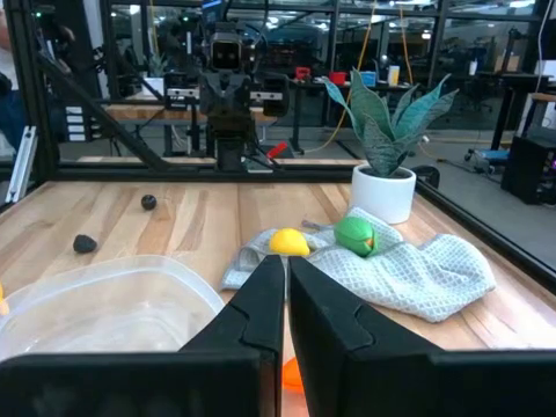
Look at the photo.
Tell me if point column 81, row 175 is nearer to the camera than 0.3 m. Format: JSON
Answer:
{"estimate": false}
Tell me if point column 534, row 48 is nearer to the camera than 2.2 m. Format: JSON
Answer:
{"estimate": false}
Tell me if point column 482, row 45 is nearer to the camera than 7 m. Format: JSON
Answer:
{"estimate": true}
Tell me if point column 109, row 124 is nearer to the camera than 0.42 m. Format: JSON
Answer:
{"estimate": false}
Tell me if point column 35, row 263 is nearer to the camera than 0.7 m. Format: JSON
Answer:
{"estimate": true}
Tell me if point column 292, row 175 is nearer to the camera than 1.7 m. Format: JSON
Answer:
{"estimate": true}
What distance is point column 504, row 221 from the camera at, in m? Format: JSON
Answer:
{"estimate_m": 2.930}
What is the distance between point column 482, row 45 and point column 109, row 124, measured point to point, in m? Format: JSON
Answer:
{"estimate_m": 4.684}
